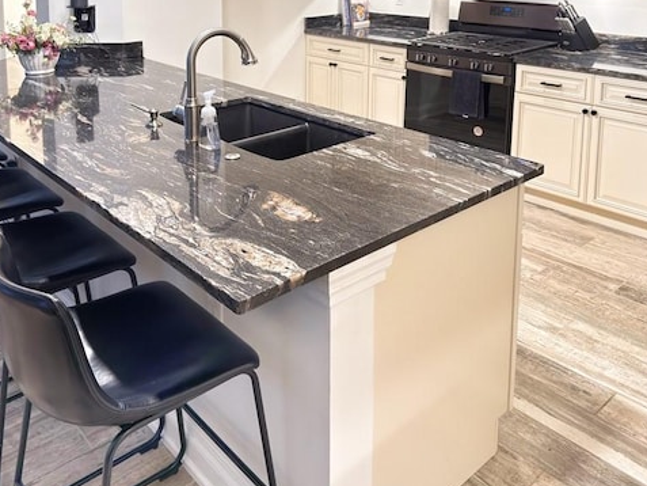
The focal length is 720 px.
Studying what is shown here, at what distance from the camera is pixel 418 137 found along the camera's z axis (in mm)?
2403

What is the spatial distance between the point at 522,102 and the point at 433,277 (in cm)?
284

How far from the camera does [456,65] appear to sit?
4.62 m

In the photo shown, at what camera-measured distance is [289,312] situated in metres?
1.67

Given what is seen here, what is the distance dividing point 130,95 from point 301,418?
1849 millimetres

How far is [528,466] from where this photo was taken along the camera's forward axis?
2.27 metres

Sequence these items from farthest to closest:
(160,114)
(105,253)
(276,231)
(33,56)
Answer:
(33,56)
(160,114)
(105,253)
(276,231)

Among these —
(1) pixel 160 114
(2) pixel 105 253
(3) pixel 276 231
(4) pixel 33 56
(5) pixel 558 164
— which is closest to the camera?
(3) pixel 276 231

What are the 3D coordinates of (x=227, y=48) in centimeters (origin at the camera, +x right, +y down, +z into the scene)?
(-71, -145, 530)

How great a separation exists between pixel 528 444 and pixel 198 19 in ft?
12.2

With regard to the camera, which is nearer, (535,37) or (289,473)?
(289,473)

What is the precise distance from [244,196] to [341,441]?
65cm

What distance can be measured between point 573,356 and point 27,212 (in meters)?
2.20

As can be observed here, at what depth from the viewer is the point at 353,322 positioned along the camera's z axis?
63.4 inches

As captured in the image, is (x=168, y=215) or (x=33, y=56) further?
(x=33, y=56)

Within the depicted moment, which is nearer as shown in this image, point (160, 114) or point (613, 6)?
point (160, 114)

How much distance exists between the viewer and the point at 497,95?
4.45 m

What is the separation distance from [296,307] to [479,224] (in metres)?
0.62

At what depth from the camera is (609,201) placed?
4.10 m

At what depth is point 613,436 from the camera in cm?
242

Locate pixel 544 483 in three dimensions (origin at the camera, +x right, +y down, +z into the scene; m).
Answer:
(0.67, 0.73, 2.19)

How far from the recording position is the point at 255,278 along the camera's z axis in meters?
1.38

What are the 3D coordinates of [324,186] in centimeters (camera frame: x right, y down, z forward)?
(0, -15, 191)
